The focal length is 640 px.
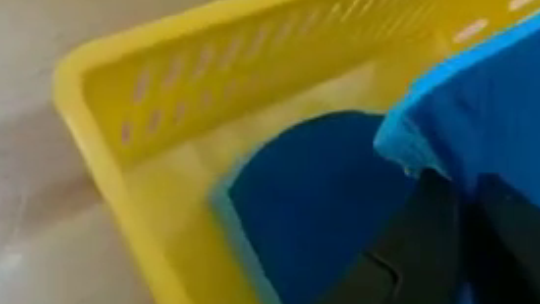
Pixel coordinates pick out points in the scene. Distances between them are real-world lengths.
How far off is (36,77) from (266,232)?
0.226 ft

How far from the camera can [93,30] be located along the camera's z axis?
0.181m

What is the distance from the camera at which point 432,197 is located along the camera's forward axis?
9.2cm

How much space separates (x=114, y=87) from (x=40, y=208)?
0.050m

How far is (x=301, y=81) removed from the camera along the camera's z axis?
0.192 meters

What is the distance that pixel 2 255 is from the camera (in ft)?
0.527

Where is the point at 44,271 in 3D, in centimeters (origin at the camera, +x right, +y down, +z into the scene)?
(-5.0, 2.7, 16.3)

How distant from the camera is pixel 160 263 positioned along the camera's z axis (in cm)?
11.3

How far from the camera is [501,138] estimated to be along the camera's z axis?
0.370ft

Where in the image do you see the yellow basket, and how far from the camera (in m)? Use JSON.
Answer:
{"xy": [291, 55], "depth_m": 0.168}

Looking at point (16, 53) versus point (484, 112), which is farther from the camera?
point (16, 53)

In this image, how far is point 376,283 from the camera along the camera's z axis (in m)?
0.068

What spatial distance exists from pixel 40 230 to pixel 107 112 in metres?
0.043

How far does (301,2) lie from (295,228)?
0.196 feet

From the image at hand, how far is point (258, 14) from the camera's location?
0.136m

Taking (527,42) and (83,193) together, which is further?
(83,193)

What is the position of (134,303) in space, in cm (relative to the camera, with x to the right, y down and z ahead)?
(-3.1, 3.6, 16.8)

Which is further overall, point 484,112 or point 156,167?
point 156,167
